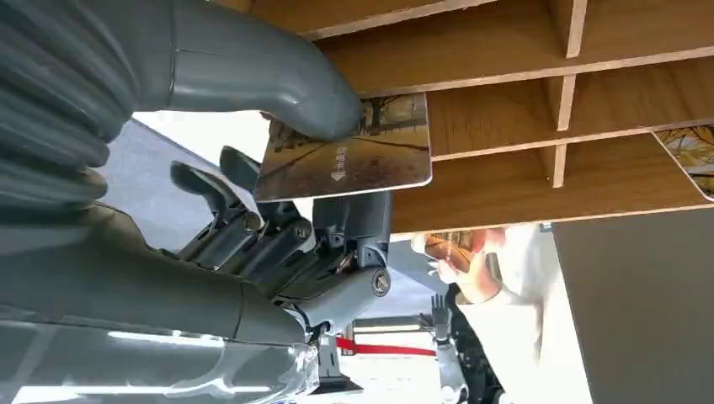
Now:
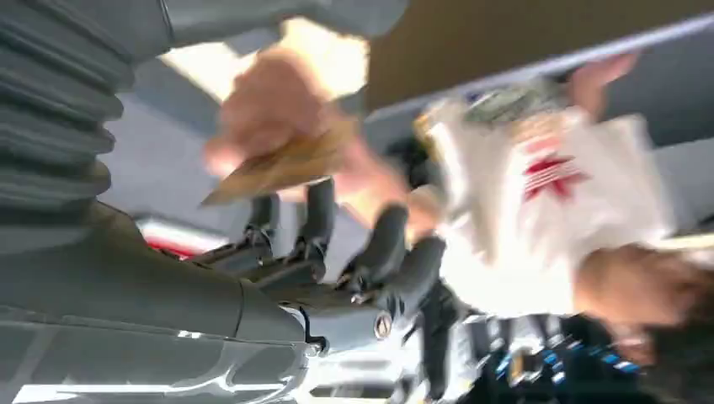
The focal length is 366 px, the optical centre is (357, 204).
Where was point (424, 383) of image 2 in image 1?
out of view
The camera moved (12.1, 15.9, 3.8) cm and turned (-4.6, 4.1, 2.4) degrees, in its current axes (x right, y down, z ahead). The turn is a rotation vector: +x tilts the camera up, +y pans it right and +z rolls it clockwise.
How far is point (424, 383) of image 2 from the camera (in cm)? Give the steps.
In image 1: out of view, so can't triangulate
Depth by eye: about 169.9 cm
